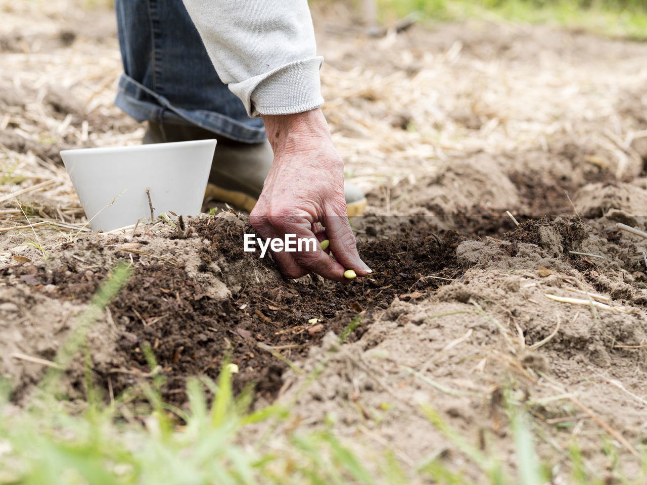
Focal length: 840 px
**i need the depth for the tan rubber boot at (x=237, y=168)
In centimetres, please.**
105.4 cm

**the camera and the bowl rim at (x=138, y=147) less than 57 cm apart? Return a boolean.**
false

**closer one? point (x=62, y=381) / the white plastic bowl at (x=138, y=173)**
point (x=62, y=381)

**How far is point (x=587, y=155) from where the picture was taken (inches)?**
52.4 in

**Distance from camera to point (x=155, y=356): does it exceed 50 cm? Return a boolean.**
true

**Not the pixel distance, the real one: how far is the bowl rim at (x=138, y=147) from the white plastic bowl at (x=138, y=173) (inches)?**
1.2 in

